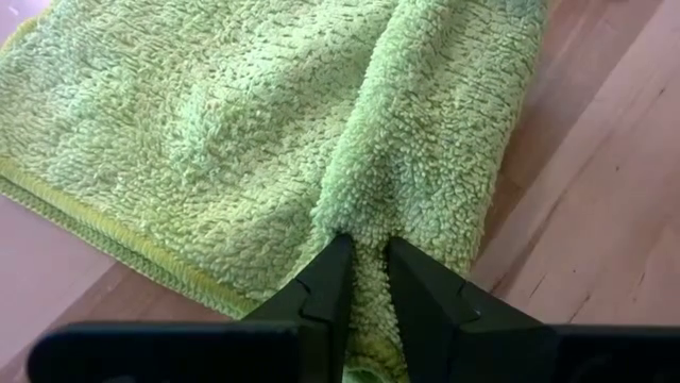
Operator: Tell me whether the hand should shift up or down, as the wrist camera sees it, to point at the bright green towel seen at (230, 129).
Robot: Up
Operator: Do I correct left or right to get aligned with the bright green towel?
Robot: Left
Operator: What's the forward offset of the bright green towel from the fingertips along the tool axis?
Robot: Approximately 1.1 cm
